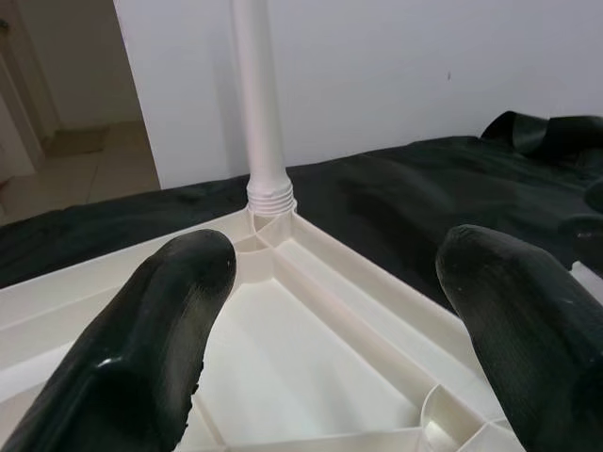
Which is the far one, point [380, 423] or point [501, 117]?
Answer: point [501, 117]
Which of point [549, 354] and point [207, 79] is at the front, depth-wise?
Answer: point [549, 354]
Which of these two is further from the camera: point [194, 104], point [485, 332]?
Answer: point [194, 104]
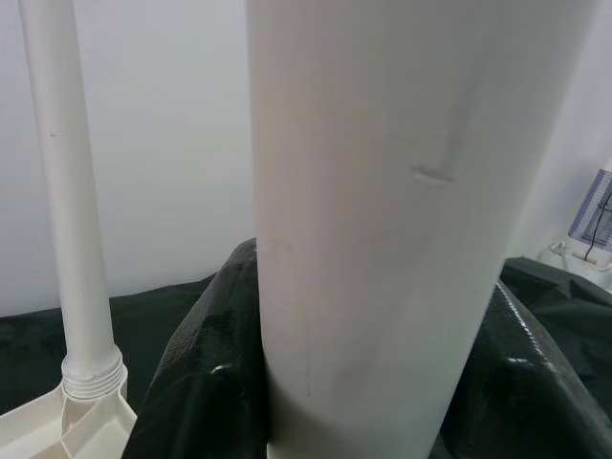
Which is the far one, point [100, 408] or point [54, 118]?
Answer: point [100, 408]
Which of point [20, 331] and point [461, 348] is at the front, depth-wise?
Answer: point [461, 348]
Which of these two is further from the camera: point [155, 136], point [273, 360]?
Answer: point [155, 136]
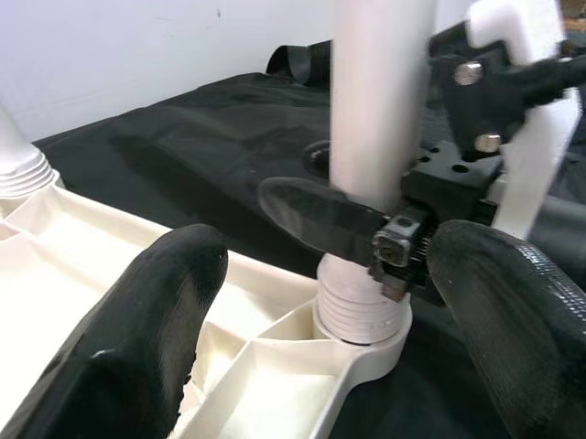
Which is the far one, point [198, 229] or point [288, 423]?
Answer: point [288, 423]
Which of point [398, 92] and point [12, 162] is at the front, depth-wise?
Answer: point [398, 92]
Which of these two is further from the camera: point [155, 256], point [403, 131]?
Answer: point [403, 131]
